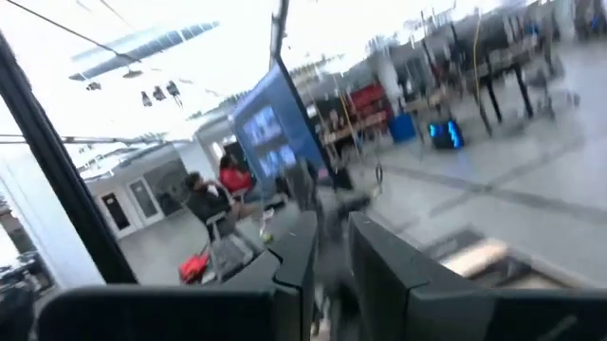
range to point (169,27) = 10 feet.
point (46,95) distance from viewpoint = 11 feet.
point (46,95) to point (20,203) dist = 4 feet.
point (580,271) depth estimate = 6 feet.
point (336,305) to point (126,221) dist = 18 feet.
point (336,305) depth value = 1 foot.
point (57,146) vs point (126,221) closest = Point (57,146).
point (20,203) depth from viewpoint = 11 feet.
